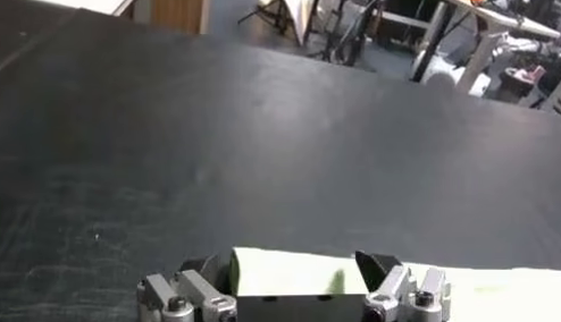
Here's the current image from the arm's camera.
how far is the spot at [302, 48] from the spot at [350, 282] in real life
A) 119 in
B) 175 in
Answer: A
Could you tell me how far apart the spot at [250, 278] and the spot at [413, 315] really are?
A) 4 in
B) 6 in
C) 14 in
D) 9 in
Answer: A
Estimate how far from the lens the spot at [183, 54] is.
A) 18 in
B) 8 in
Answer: A
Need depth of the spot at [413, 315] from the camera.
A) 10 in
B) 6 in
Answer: B
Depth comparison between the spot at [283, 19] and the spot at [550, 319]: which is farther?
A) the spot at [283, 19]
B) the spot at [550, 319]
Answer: A
